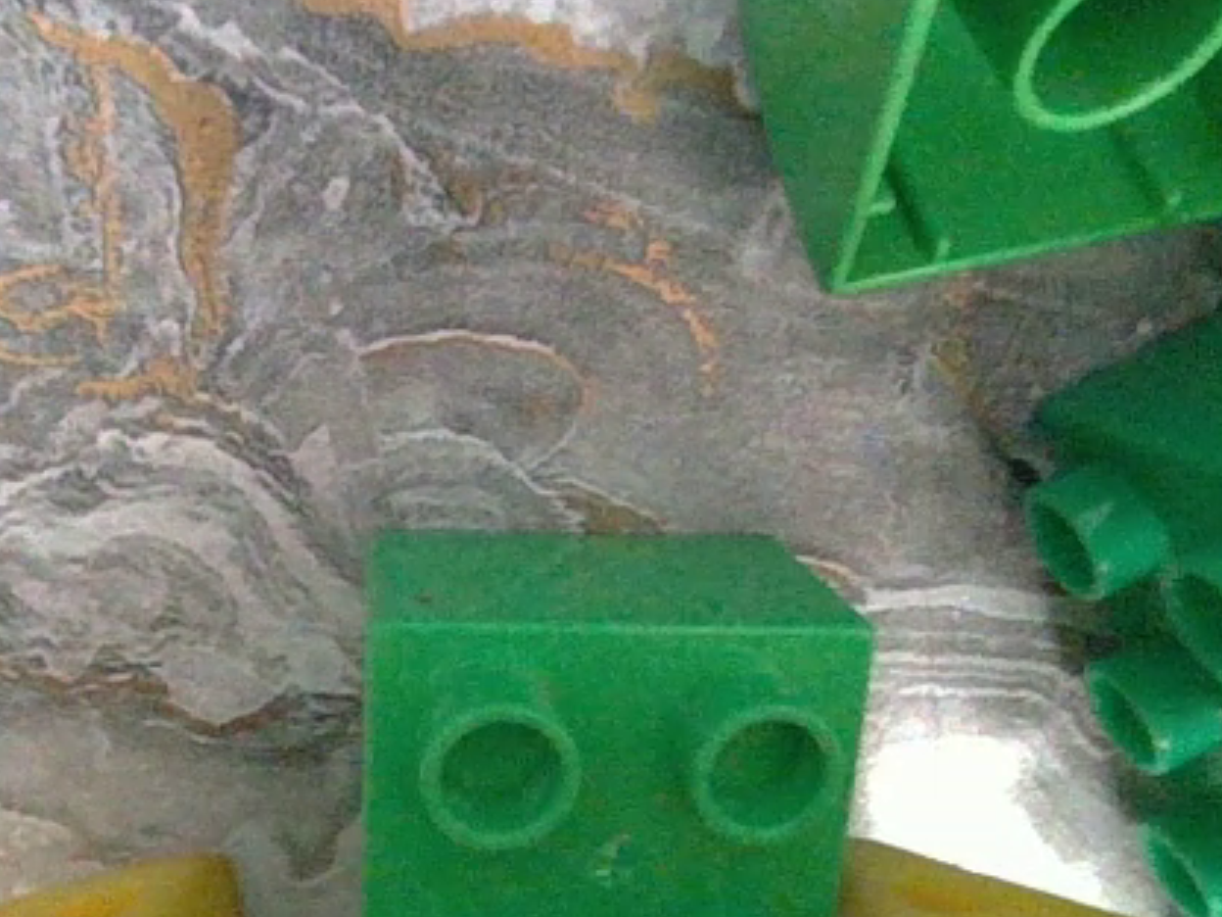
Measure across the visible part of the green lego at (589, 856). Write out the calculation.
True size: about 3.1 cm
Endpoints: (369, 852), (839, 862)
Size in pixels = sqrt((839 - 369)^2 + (862 - 852)^2) = 470 px
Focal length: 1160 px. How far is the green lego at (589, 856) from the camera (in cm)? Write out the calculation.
Distance from the camera = focal length * true size / size in pixels = 1160 * 3.1 / 470 = 7.7 cm
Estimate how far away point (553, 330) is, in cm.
8.4
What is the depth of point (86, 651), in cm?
8.6
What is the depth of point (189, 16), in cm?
7.6
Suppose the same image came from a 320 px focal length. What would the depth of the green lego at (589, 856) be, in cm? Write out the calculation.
Distance from the camera = focal length * true size / size in pixels = 320 * 3.1 / 470 = 2.1 cm
